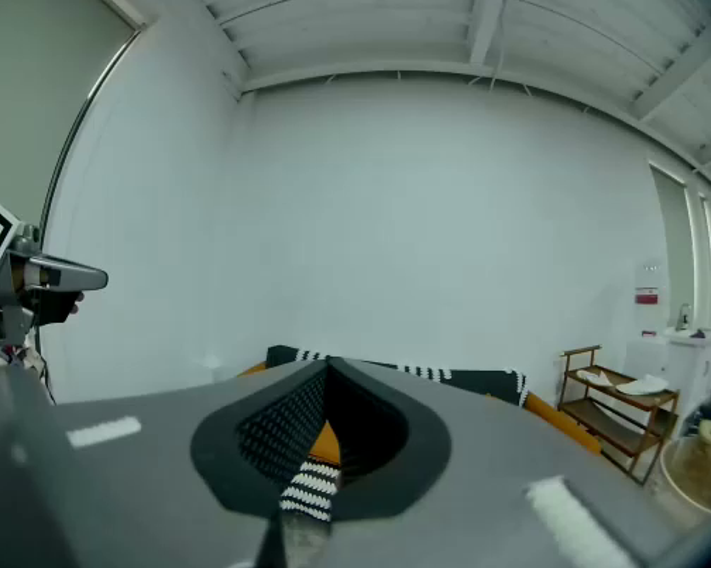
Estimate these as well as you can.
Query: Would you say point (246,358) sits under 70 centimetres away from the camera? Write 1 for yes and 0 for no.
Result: 0
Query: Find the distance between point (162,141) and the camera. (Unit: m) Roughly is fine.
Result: 0.79 metres
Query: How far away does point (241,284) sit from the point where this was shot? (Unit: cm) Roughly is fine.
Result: 136 centimetres
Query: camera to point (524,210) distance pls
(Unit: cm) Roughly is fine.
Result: 113 centimetres
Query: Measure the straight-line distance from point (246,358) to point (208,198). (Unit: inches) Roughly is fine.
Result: 48 inches
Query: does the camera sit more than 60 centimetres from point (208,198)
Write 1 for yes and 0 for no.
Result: 1
